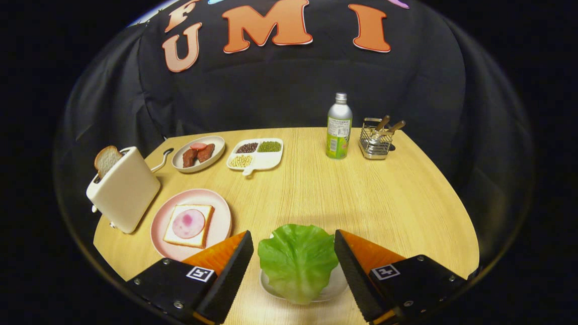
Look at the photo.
The offset in depth of pixel (356, 117) relative to the pink plate near (220, 221) is 36.2 cm.
Looking through the camera, pixel (419, 234) is about 21.7 cm away.
The depth at the small white tray near (337, 286) is 16.4 cm.
Pixel (311, 204) is at a depth of 32.5 cm.
In this image, the depth of pixel (358, 244) is roughly 10.6 cm.
The depth at pixel (345, 68) is 51.0 cm.
From the lens, pixel (232, 160) is about 45.6 cm away.
